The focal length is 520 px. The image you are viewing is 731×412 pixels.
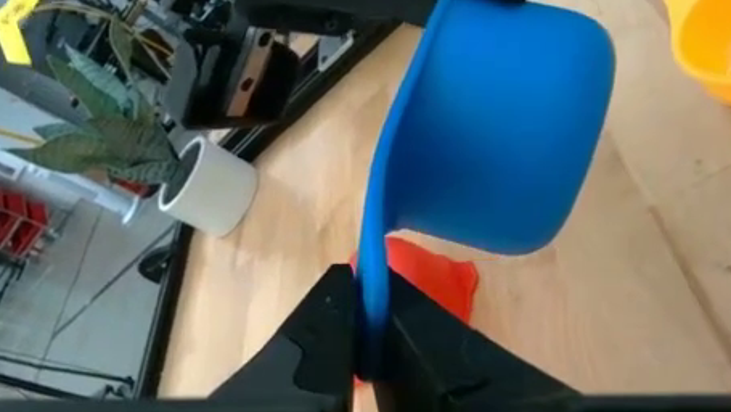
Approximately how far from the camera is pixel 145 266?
65.7cm

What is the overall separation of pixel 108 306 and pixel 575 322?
164.66 inches

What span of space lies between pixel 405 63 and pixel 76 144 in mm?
321

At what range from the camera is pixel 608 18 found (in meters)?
0.31

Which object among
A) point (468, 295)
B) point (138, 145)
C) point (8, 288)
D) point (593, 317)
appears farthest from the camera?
point (8, 288)

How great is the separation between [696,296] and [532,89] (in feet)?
0.43

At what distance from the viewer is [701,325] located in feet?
0.69

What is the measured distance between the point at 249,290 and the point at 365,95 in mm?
214

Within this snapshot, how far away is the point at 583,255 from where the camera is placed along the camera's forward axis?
25.6cm

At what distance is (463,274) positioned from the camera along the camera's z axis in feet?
0.98

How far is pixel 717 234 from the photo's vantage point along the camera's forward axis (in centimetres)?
21.8

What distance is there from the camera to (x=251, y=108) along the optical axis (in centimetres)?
21.7

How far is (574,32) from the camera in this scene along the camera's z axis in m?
0.15

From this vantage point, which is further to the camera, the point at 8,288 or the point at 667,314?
the point at 8,288

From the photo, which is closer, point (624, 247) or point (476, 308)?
point (624, 247)

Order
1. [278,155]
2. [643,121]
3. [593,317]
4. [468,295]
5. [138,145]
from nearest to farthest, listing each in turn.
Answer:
[593,317]
[643,121]
[468,295]
[138,145]
[278,155]

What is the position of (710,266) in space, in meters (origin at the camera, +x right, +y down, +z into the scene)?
(0.134, 0.023, 0.215)

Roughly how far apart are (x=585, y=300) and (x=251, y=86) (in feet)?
0.58

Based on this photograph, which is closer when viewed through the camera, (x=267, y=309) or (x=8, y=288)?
(x=267, y=309)

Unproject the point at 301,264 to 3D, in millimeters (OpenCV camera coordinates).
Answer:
(-56, 49, 441)

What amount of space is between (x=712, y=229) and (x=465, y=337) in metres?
0.20

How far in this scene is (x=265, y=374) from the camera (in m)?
0.06

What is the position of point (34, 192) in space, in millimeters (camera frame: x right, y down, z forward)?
(-3040, -125, 4498)
